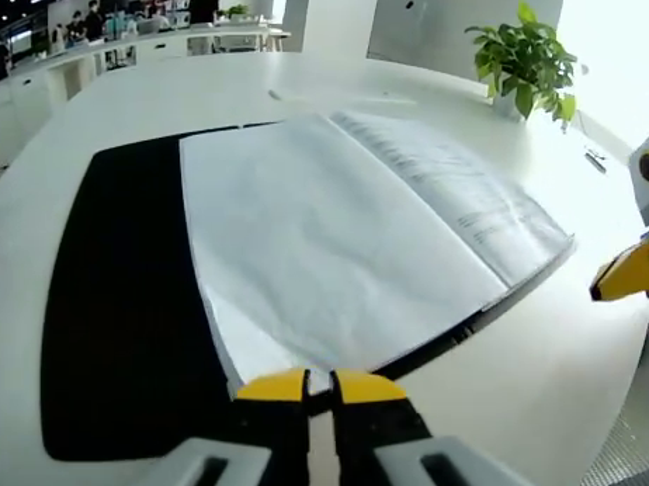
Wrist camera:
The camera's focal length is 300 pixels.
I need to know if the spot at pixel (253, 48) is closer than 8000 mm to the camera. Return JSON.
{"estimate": true}
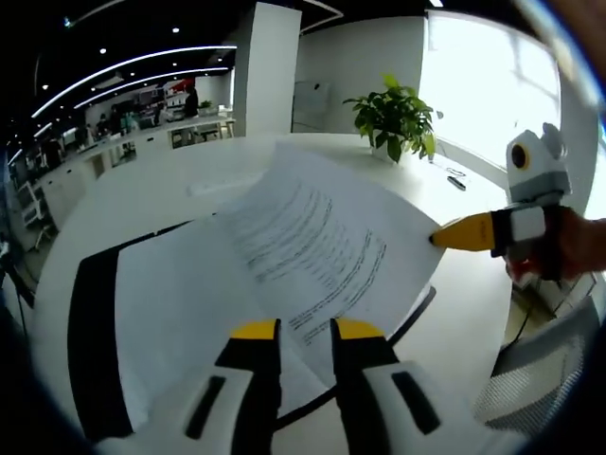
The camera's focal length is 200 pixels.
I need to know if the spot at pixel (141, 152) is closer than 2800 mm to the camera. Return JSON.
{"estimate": true}
